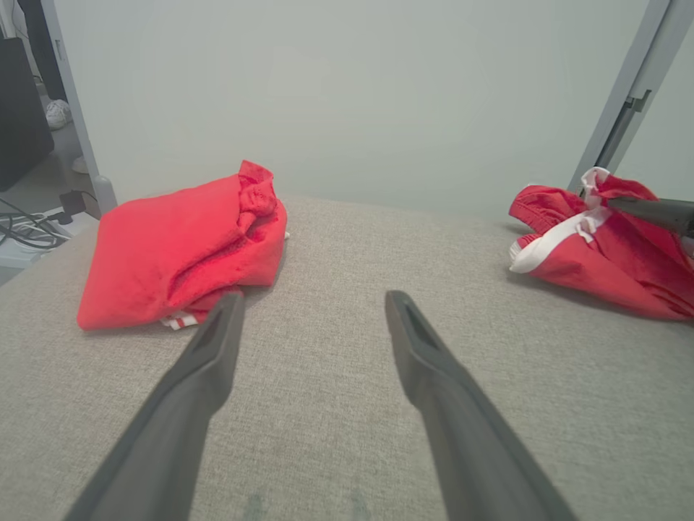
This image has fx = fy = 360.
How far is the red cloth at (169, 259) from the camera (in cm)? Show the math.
True size: about 15.1 cm
Endpoints: (84, 289), (286, 219)
Size in the image = sqrt((286 - 84)^2 + (289 - 219)^2) = 214 px
Distance = focal length * true size / size in the image = 360 * 15.1 / 214 = 25.4 cm
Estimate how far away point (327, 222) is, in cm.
38.4
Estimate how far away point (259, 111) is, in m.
0.65
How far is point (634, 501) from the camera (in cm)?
16.4
